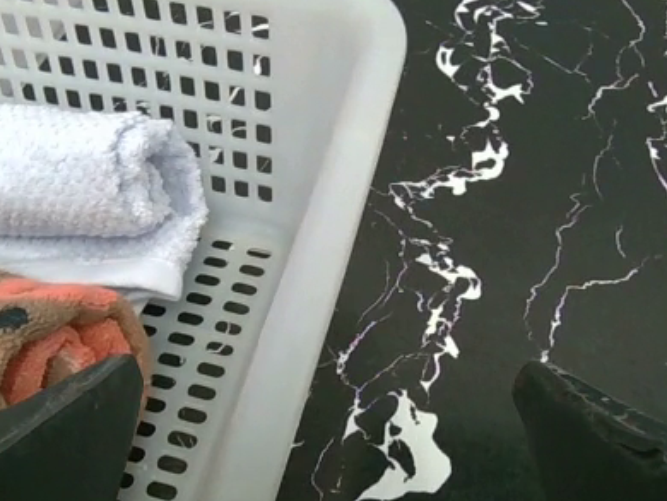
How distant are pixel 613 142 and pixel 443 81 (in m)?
0.091

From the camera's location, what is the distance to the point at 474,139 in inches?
12.91

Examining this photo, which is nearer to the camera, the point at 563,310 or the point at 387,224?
the point at 563,310

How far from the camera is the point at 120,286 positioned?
0.246m

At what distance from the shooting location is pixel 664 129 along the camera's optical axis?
0.330 metres

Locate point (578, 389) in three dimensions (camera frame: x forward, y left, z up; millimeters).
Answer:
(125, -47, -26)

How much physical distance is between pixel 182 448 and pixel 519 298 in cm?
14.5

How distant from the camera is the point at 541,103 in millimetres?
342

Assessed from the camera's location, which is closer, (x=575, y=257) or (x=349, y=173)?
(x=349, y=173)

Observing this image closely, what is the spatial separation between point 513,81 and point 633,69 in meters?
0.065

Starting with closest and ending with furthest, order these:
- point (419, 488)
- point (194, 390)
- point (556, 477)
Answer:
point (556, 477), point (419, 488), point (194, 390)

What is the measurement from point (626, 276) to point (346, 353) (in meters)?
0.123

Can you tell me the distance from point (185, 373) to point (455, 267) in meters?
0.119

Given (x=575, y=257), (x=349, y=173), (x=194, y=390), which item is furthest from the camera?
(x=575, y=257)

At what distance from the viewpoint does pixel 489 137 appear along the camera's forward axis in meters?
0.329

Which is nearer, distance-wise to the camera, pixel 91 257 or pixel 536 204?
pixel 91 257

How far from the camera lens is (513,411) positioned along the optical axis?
0.242m

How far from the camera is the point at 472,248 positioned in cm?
28.8

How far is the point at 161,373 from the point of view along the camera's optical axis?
0.829 ft

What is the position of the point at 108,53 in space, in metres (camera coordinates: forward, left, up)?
(0.259, 0.086, 0.075)

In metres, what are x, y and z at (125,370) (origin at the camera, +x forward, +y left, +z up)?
(0.141, 0.044, -0.026)

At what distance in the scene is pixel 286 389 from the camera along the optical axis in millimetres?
142

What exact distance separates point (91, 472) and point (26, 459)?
1.04 inches
